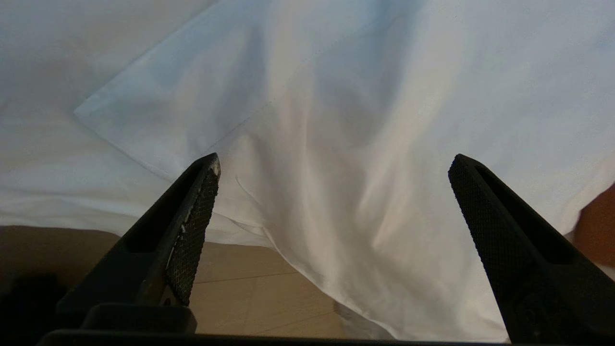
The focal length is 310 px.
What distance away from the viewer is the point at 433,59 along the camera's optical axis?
0.183 metres

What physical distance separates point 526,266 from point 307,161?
113mm

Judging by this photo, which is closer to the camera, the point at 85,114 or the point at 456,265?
the point at 85,114

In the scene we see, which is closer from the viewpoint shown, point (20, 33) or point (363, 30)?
point (20, 33)

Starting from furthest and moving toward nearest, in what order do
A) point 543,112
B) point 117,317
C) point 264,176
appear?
1. point 543,112
2. point 264,176
3. point 117,317

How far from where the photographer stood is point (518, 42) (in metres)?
0.186

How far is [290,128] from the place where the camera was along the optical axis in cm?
15.5

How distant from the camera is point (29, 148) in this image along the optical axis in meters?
0.132

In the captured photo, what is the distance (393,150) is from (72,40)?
169mm

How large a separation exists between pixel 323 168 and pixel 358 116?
36 mm

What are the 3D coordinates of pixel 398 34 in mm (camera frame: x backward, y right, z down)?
(-166, 48, -75)

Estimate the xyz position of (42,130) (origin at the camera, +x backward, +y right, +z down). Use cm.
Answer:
(-12.9, -11.1, -1.8)

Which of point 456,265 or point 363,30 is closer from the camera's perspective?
point 363,30

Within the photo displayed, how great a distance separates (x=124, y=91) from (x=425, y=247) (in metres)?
0.215

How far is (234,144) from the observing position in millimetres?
154

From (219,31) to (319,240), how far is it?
153 mm

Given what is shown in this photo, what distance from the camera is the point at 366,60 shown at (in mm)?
159

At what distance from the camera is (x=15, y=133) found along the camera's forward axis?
0.411 feet

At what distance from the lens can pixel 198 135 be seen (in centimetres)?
14.9

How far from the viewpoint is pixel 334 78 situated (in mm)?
152

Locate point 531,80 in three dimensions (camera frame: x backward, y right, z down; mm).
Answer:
(-200, 143, -61)

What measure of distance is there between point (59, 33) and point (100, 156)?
0.180 ft

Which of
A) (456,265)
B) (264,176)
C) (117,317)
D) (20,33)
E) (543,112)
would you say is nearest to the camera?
(117,317)
